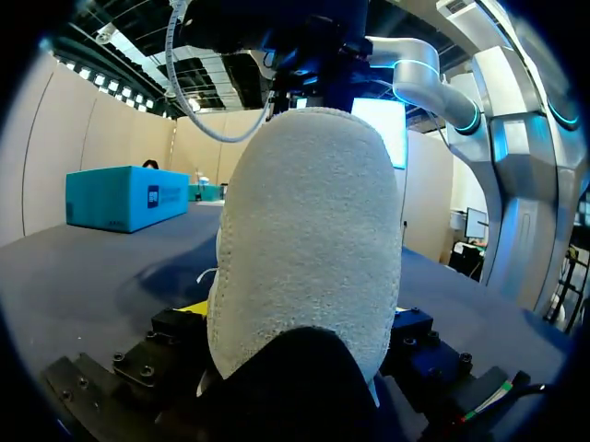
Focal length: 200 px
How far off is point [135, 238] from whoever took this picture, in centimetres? 28.4
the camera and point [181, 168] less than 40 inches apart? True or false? False
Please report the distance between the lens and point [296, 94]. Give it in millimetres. 155
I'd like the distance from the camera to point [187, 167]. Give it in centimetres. 226.9
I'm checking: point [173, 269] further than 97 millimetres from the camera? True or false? True
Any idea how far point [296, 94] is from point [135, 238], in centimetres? 36.5
